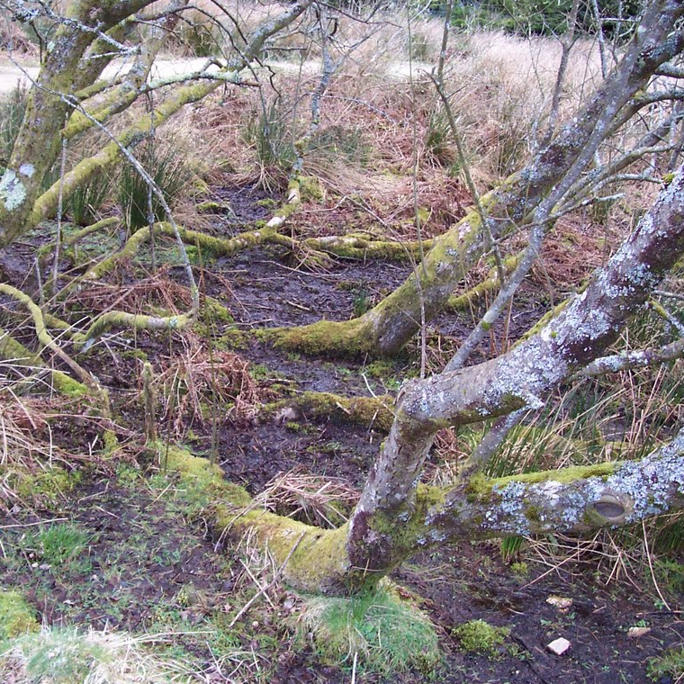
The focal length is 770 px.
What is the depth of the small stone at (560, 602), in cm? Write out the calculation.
Edge pixels: (545, 601), (572, 604)
Actual size ≈ 9.3 cm
Size in the image = √((572 - 545)² + (604 - 601)²) = 27 px
Distance from the camera = focal length · actual size / size in the image = 770 · 9.3 / 27 = 265.2 cm
